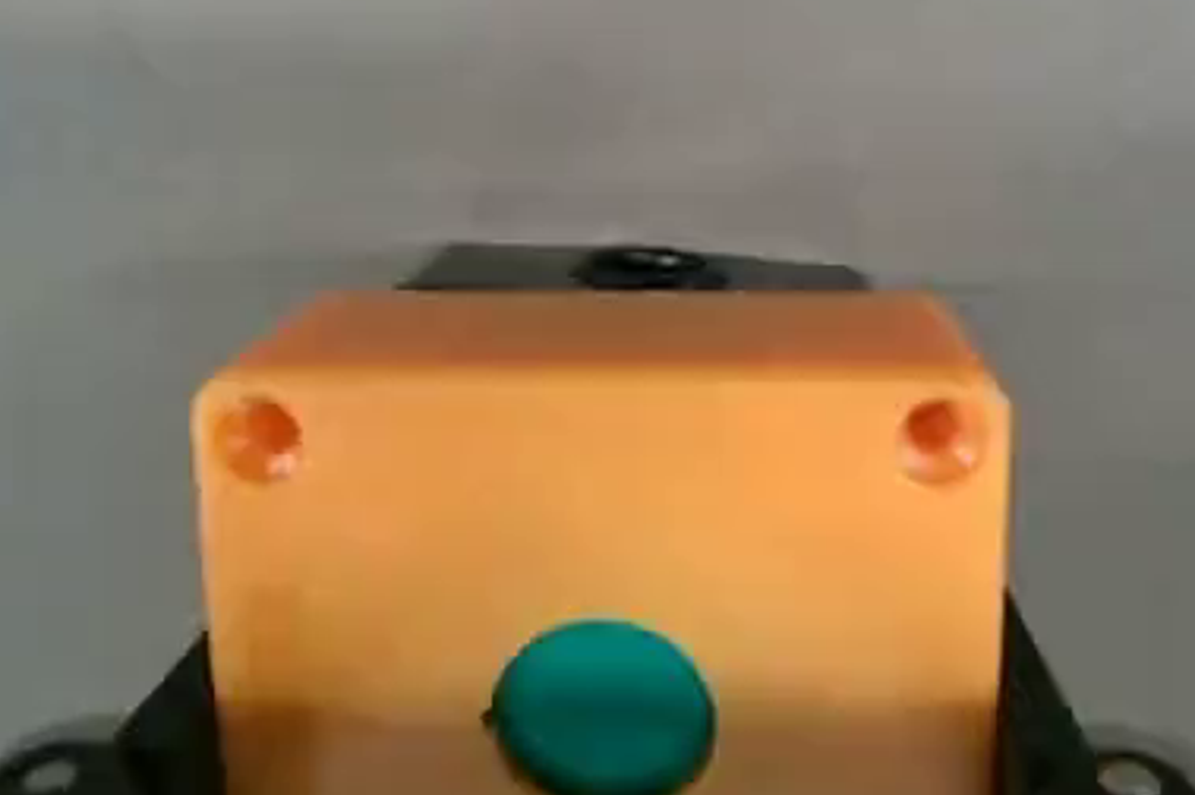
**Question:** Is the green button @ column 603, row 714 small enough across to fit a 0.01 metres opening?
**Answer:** Nope.

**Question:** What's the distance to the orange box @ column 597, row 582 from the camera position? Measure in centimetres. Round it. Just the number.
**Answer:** 12

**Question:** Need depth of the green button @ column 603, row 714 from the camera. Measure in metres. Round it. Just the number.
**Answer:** 0.12

